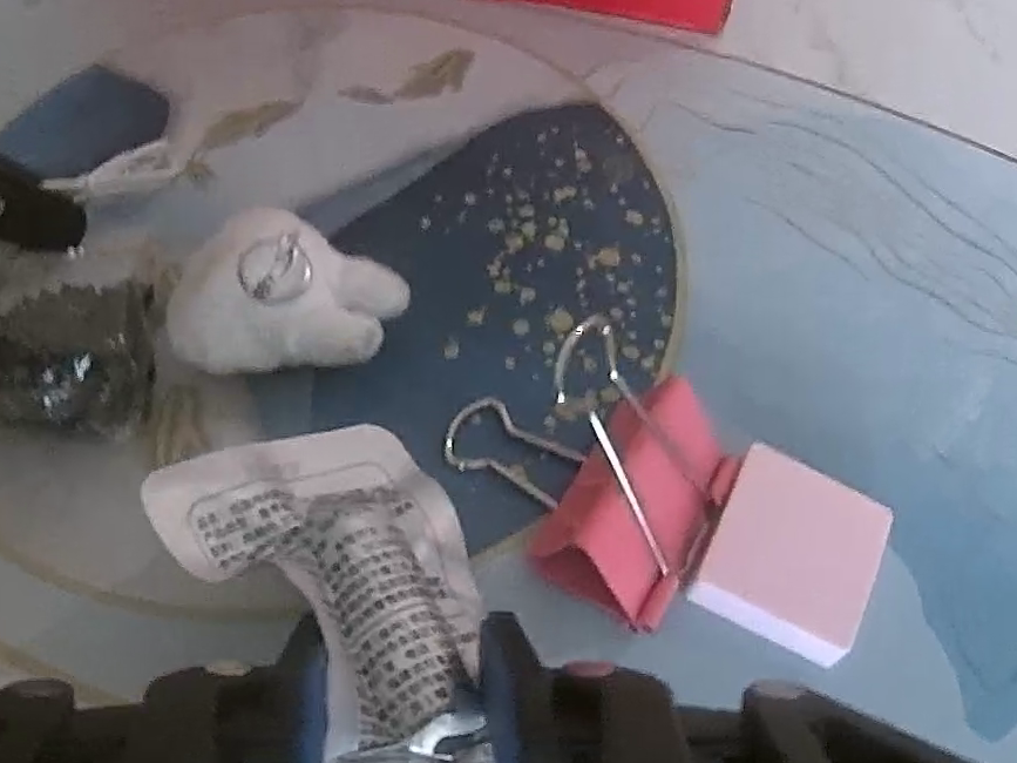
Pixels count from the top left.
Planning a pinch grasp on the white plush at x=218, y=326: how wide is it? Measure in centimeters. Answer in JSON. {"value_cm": 5.4}
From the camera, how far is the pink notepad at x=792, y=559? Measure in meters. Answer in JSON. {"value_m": 0.189}
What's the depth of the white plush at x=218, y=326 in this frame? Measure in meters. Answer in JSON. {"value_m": 0.212}
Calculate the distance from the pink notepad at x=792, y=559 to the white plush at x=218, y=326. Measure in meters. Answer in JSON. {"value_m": 0.149}
